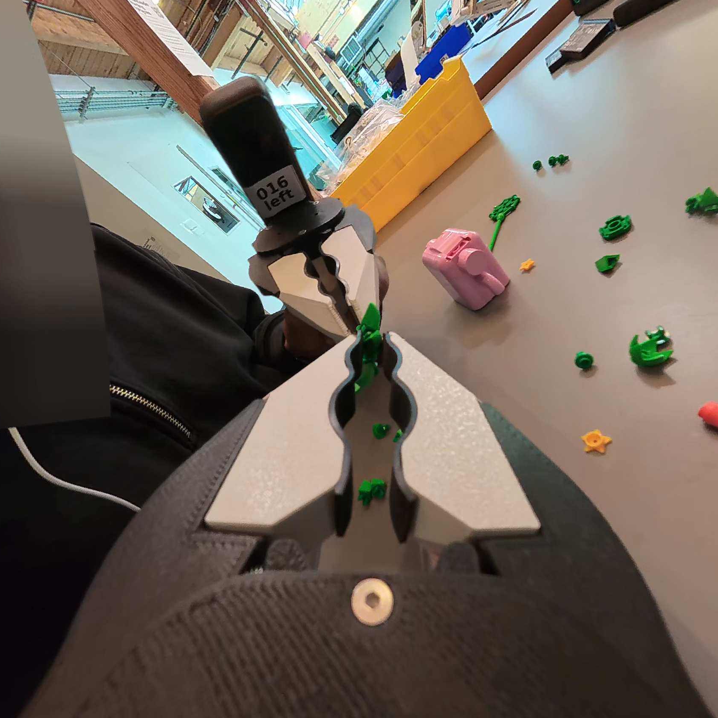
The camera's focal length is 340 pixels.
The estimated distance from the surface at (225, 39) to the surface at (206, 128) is 269.4 inches.
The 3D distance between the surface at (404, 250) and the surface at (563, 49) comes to 13.1 inches.
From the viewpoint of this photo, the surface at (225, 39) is 201.0 inches away.
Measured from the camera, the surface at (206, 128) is 8.3 inches away.
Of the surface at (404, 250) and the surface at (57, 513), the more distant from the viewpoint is the surface at (404, 250).
